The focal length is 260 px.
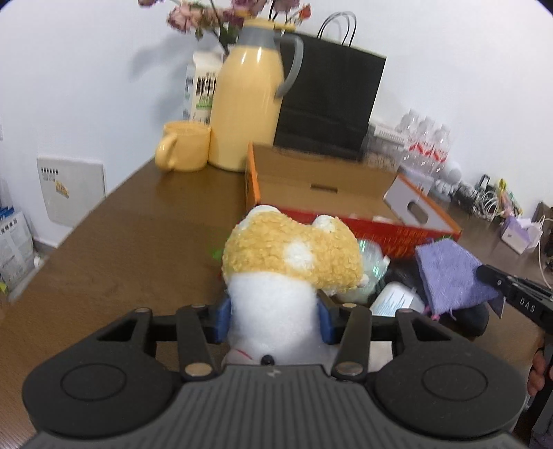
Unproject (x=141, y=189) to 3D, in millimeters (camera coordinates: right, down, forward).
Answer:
(-218, -67, 381)

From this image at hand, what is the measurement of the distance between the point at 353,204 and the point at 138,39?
776 mm

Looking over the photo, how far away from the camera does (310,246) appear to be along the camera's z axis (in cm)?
13.0

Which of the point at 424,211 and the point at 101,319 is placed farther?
the point at 424,211

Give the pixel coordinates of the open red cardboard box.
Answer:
[346,193]

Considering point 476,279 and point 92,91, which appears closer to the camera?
point 476,279

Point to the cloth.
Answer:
[449,273]

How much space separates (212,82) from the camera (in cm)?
48.5

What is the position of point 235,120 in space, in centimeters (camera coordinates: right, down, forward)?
(-7.3, -20.4, 44.7)

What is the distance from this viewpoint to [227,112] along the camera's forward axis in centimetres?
44.2

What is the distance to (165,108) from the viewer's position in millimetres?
669

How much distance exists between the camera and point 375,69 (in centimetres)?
48.9

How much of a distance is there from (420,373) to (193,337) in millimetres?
69

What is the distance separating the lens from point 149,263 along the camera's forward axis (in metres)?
0.259

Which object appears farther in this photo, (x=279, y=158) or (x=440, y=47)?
(x=440, y=47)

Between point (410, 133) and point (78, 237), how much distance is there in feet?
2.658

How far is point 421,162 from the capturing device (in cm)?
66.9

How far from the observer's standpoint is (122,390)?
45 millimetres
